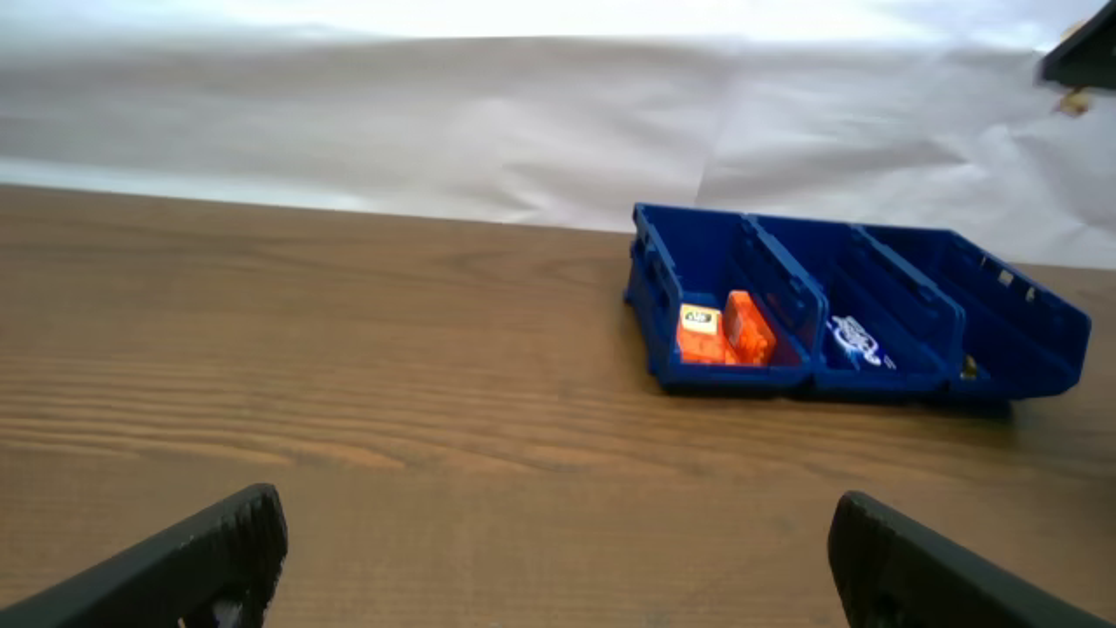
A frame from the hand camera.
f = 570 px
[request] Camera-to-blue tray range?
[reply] 37.7 cm
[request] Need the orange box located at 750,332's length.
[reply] 5.5 cm
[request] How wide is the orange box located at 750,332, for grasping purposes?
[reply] 2.9 cm
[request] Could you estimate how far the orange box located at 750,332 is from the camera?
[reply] 39.2 cm
